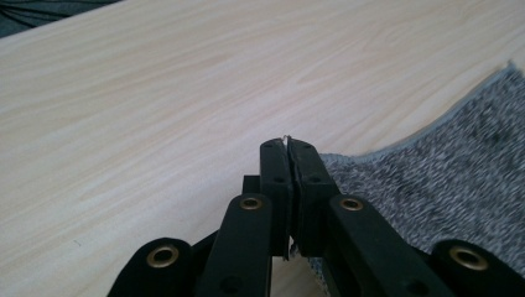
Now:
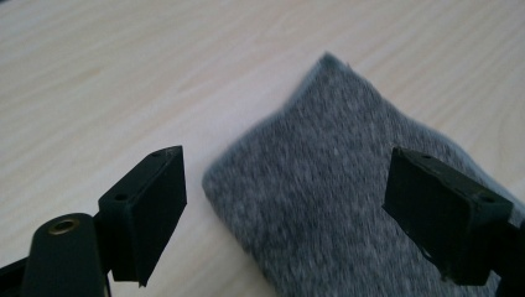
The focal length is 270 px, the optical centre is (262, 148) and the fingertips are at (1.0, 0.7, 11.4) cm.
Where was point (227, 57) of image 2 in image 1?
[338, 59]
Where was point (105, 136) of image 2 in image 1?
[235, 113]
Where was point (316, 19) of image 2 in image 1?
[414, 36]
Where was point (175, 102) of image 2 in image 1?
[296, 90]
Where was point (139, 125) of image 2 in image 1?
[265, 107]
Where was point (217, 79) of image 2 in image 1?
[331, 76]
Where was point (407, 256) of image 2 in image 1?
out of view
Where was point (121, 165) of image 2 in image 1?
[252, 139]
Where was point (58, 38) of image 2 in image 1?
[188, 28]
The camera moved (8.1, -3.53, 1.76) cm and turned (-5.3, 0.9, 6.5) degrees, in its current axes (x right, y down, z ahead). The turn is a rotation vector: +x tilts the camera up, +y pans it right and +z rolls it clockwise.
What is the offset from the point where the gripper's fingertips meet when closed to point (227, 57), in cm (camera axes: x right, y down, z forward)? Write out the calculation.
Same point in image 1: (338, 59)
Lens distortion: small
Corrected for the turn = (338, 59) rotated by (5.3, -0.9, -6.5) degrees = (324, 23)
Disparity in x = 324 − 227 = 97 px
Pixels from centre = 324 − 262 = 62 px
Depth = (focal length × move right − pixels from centre × move ahead) ÷ disparity = (270 × 8.1 − 62 × 1.76) ÷ 97 = (2187 − 109.12) ÷ 97 = 2077.88 ÷ 97 = 21.4 cm
Right of the camera = (x − centre x) × depth ÷ focal length = (227 − 262) × 21.4 ÷ 270 = -2.8 cm
Down from the camera = (y − centre y) × depth ÷ focal length = (57 − 148) × 21.4 ÷ 270 = -7.2 cm
Offset = (right, down, depth) − fingertips = (-2.8, -7.2, 21.4) − (1.0, 0.7, 11.4) = (-3.8, -7.9, 10.0) cm
Between the fingers? no
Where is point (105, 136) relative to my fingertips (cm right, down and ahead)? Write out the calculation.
Same point in image 1: (235, 113)
Lens distortion: small
Corrected for the turn = (235, 113) rotated by (5.3, -0.9, -6.5) degrees = (225, 91)
Disparity in x = 225 − 105 = 120 px
Pixels from centre = 225 − 262 = -37 px
Depth = (focal length × move right − pixels from centre × move ahead) ÷ disparity = (270 × 8.1 − (-37) × 1.76) ÷ 120 = (2187 − (-65.12)) ÷ 120 = 2252.12 ÷ 120 = 18.8 cm
Right of the camera = (x − centre x) × depth ÷ focal length = (105 − 262) × 18.8 ÷ 270 = -10.9 cm
Down from the camera = (y − centre y) × depth ÷ focal length = (136 − 148) × 18.8 ÷ 270 = -0.8 cm
Offset = (right, down, depth) − fingertips = (-10.9, -0.8, 18.8) − (1.0, 0.7, 11.4) = (-11.9, -1.5, 7.4) cm
Between the fingers? no
